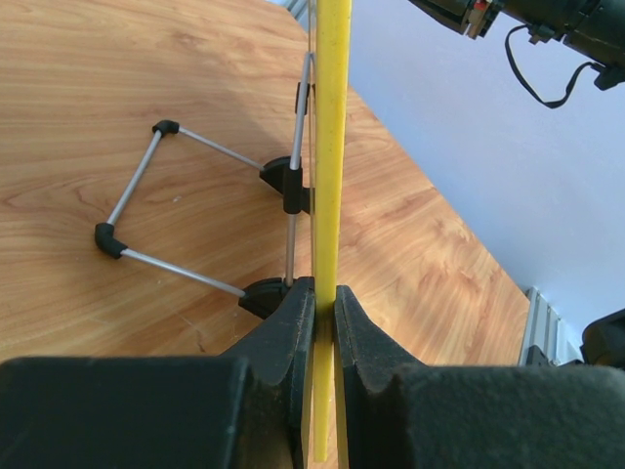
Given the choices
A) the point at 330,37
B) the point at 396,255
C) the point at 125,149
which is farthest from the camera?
the point at 396,255

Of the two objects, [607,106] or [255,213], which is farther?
[607,106]

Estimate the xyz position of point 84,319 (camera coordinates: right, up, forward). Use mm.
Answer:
(-124, -46, 231)

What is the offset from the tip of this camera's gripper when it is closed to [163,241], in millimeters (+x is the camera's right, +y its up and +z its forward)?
(-108, 15, 147)

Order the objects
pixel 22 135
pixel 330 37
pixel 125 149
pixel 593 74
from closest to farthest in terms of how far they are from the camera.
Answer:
1. pixel 330 37
2. pixel 22 135
3. pixel 125 149
4. pixel 593 74

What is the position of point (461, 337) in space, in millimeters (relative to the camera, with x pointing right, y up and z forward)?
(172, -119, 480)

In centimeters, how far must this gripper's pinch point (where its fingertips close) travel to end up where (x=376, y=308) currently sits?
27.1

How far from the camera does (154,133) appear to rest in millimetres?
357

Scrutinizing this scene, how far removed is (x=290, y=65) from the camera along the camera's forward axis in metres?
0.646

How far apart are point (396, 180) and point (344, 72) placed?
0.583 m

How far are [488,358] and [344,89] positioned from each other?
49.0 centimetres

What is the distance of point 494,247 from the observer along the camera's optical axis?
30.61 inches

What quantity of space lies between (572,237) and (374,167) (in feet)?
1.263

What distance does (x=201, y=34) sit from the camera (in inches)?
20.52

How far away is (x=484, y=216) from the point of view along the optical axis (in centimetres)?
77.2

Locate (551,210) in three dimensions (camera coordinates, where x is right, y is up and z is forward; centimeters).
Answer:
(41.5, 4.2, 71.5)

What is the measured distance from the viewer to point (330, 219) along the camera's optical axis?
103 millimetres

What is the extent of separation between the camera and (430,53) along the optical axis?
2.466 ft

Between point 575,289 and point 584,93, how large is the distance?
0.334 m

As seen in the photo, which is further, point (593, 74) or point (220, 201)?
point (593, 74)

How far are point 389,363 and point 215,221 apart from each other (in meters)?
0.281

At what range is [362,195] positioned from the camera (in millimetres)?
538

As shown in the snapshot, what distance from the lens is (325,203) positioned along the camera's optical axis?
3.95 inches

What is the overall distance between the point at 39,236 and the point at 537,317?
0.706m

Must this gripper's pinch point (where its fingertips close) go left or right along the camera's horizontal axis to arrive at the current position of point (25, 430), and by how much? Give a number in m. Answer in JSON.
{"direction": "left", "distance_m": 0.025}

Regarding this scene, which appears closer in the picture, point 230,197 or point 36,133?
point 36,133

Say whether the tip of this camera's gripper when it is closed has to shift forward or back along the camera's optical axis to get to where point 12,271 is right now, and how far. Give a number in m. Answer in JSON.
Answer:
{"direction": "forward", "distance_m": 0.074}
